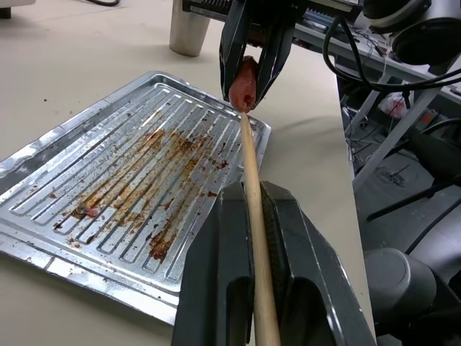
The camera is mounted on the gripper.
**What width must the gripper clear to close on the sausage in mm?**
Measured across, the sausage comes to 14 mm.

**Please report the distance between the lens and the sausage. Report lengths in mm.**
The sausage has a depth from the camera of 165 mm.

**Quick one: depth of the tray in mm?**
The depth at the tray is 179 mm.

